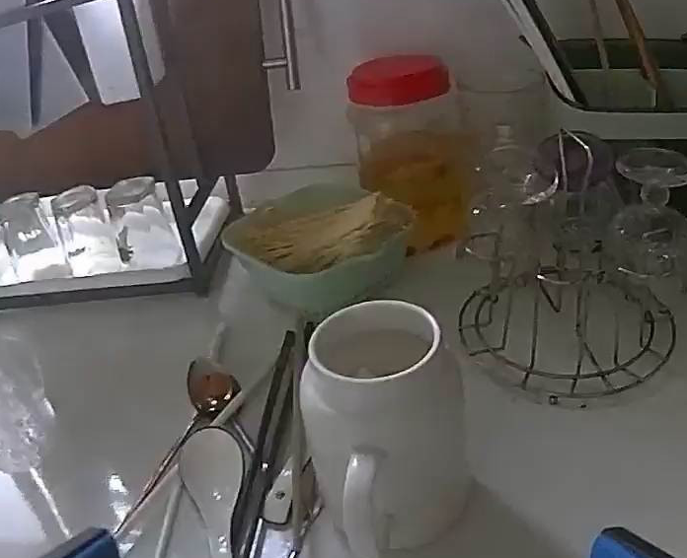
How far apart, point to point, are the surface at x=258, y=537 and the surface at x=186, y=213, in cm?
approximately 31.5 centimetres
How much distance separates the camera from the surface at x=62, y=236, in cm?
approximately 71.1 centimetres
Tell me the distance between the surface at x=491, y=331 and the surface at x=243, y=167. Measure in cm.
approximately 28.3 centimetres
Which is the more distant of the surface at x=186, y=213 and the surface at x=258, y=537?
the surface at x=186, y=213
What distance separates the surface at x=491, y=331 from the camera, in cm?
approximately 56.0 centimetres
Judge whether the surface at x=198, y=547 lies more than 20 centimetres away from the camera. (Y/N)
Y
Say how far the surface at x=549, y=439 is from the surface at x=62, y=236. Measure in cm.
approximately 51.8 centimetres
